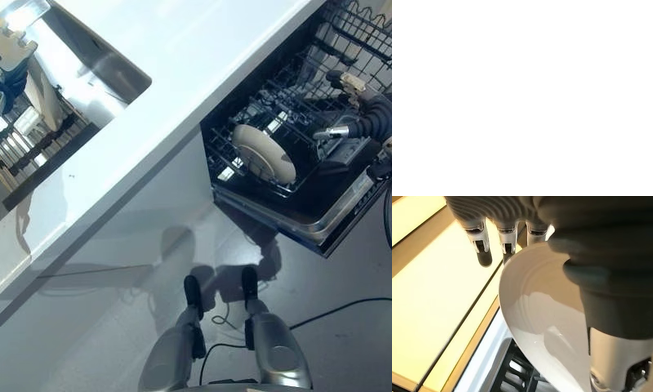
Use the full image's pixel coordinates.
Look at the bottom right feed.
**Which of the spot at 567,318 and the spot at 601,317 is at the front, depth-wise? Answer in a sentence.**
The spot at 601,317 is nearer.

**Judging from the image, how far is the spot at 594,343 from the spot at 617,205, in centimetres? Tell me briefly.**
About 5.4 cm, straight-line.

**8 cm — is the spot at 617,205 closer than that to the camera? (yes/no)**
Yes

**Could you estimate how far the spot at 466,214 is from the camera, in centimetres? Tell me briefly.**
Around 8.8 cm.

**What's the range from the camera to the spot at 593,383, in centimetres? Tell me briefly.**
8.7 cm from the camera.

